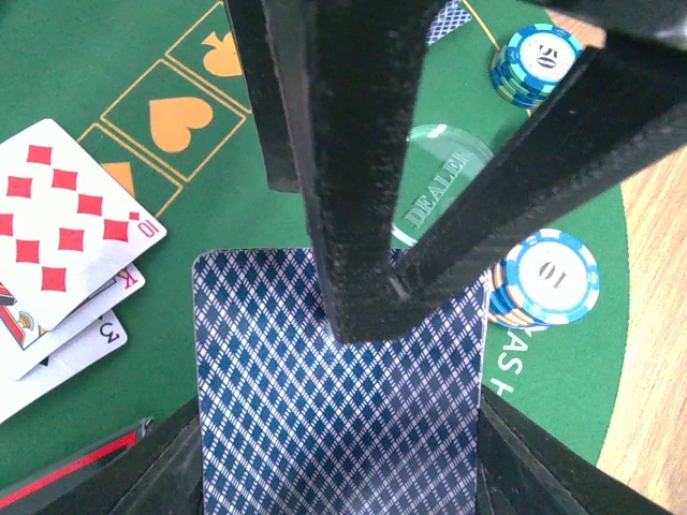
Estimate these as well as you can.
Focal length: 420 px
1. which is deeper pixel (456, 325) or pixel (600, 263)
Answer in a sentence.
In terms of distance to the camera, between pixel (456, 325) and pixel (600, 263) the larger belongs to pixel (600, 263).
2. I want to know how far pixel (256, 88) is from the camera. Tell me briefly.
From the lens, pixel (256, 88) is about 100 mm away.
3. Please estimate how far pixel (184, 75) lies from pixel (672, 285). Answer in a sentence.
Pixel (672, 285) lies at a distance from pixel (184, 75) of about 256 mm.
4. does pixel (134, 102) sit further than 100 mm away from the lens
Yes
5. Is pixel (184, 75) in excess of 100 mm from the lens?
Yes
6. distance from camera to pixel (134, 199)? Answer in a sentence.
In this image, the depth of pixel (134, 199) is roughly 190 mm.
